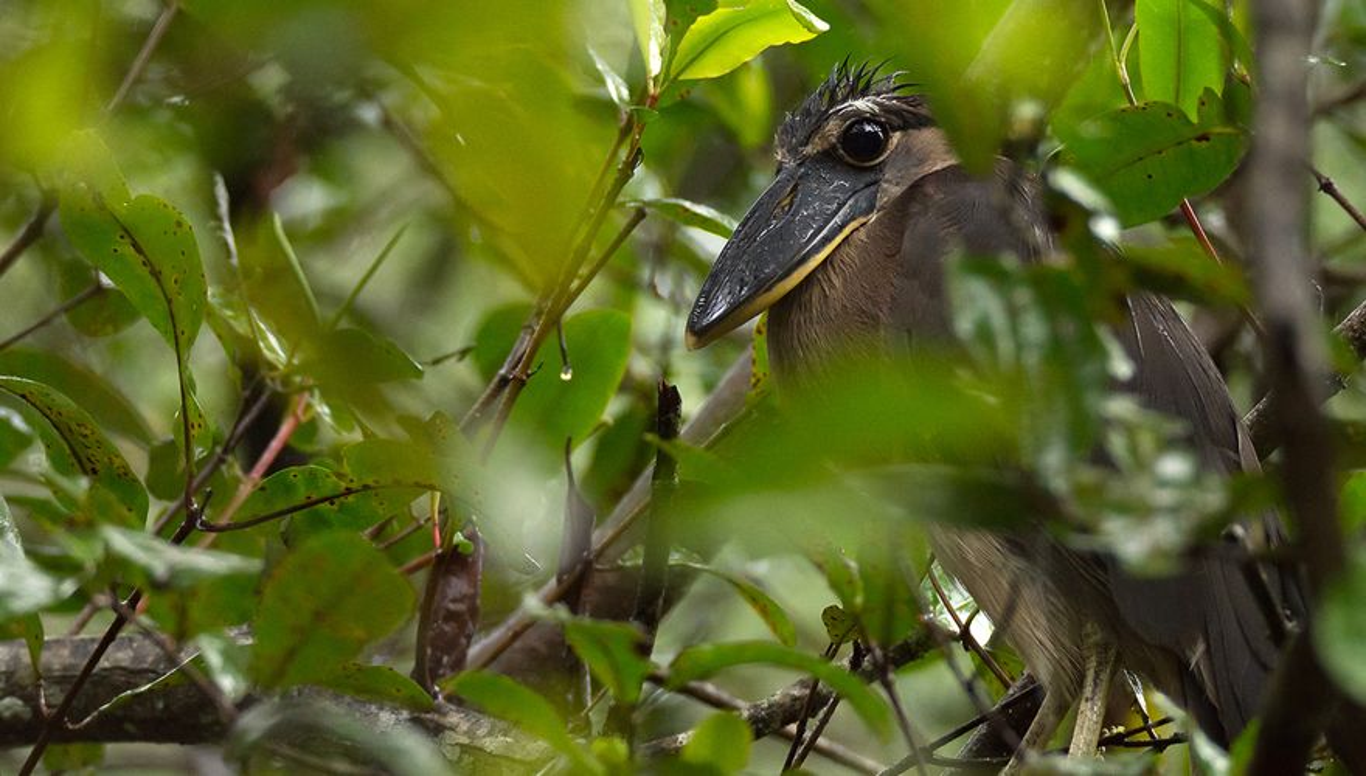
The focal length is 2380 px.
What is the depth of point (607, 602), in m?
0.856
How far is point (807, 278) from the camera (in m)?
0.835
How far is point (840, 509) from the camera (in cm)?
47.2
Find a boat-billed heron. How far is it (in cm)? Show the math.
Pixel: (893, 291)
Edges: (781, 128), (1251, 714)
Size in pixels = √((1251 - 781)² + (714 - 128)²) = 751 px
True size ≈ 24.8 cm
Depth = focal length · true size / size in pixels = 2380 · 24.8 / 751 = 78.6 cm
